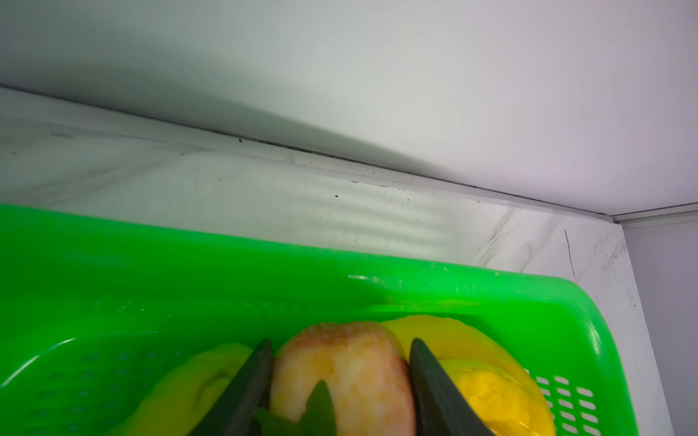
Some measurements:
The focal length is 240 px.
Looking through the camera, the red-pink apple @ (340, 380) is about 0.077 metres away.
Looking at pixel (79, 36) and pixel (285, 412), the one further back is pixel (79, 36).
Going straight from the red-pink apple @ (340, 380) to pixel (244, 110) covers 0.145 metres.
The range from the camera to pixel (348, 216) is 0.201 metres.
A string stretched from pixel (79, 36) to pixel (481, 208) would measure 0.343 metres.
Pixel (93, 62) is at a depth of 0.116 metres.
